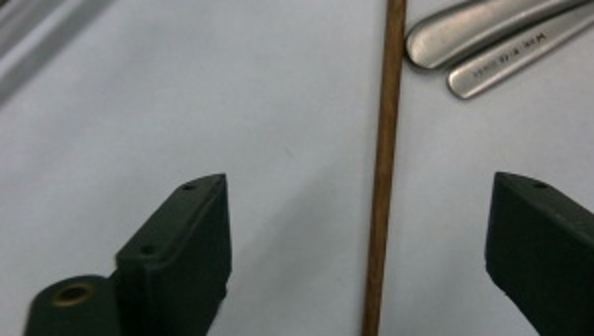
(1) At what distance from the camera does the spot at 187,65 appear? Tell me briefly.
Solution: Roughly 152 millimetres.
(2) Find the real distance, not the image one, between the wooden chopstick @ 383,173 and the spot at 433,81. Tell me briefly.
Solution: Looks like 38 millimetres.
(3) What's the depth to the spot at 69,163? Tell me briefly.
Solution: Approximately 149 millimetres.
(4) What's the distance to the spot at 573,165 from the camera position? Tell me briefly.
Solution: About 147 millimetres from the camera.
